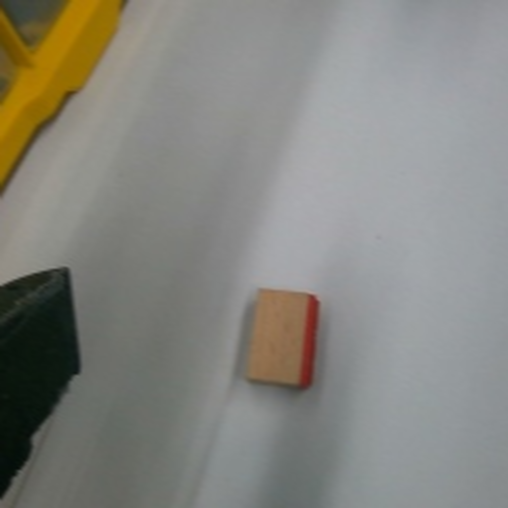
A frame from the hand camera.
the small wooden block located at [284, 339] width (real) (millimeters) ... 25
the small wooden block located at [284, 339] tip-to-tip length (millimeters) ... 36
